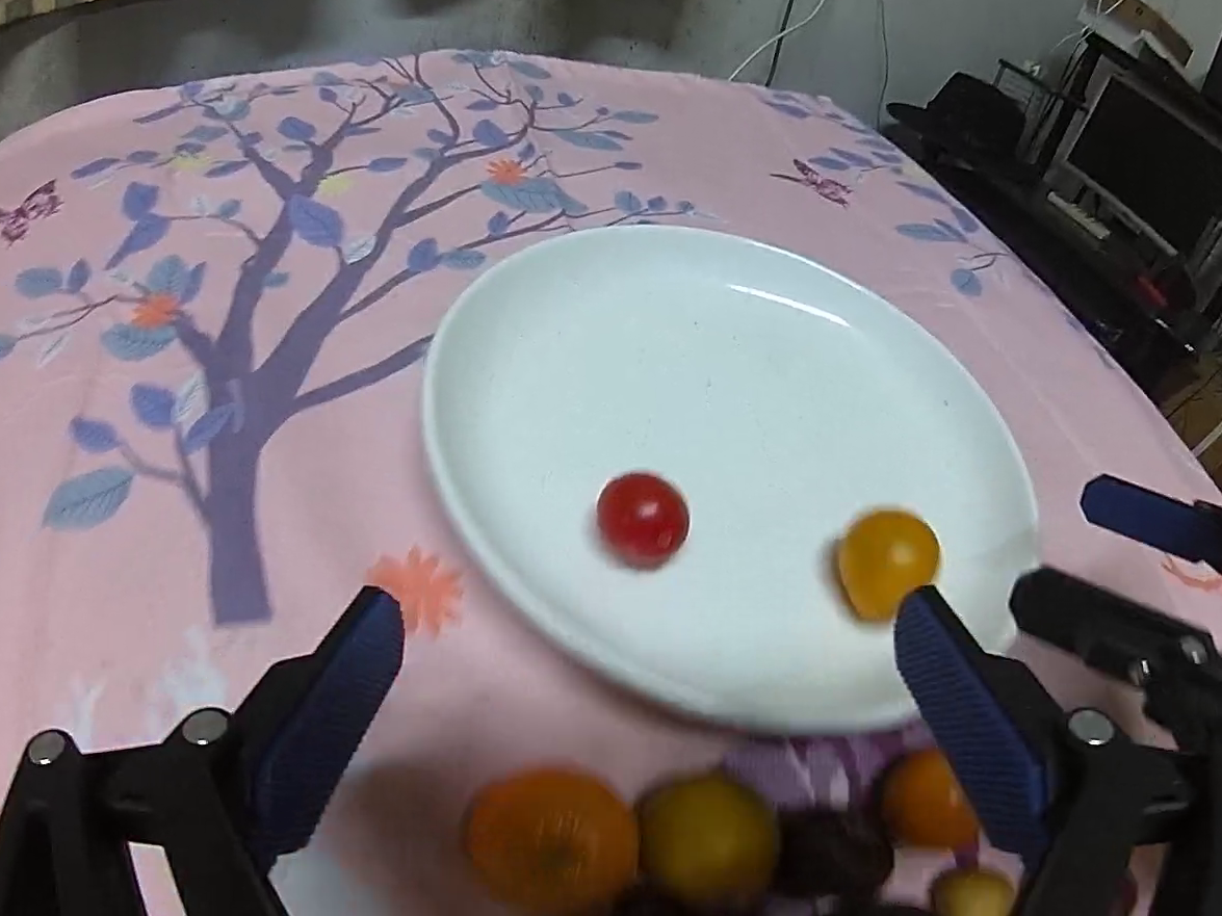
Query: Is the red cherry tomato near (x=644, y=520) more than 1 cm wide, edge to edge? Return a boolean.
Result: True
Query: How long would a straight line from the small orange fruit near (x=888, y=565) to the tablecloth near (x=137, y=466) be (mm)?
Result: About 277 mm.
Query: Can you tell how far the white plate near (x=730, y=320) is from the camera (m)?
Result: About 0.320 m.
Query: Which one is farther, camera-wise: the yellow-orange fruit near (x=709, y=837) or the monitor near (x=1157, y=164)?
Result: The monitor.
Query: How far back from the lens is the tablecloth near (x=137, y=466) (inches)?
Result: About 7.4 in.
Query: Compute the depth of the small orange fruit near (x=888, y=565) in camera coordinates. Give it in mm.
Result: About 199 mm.
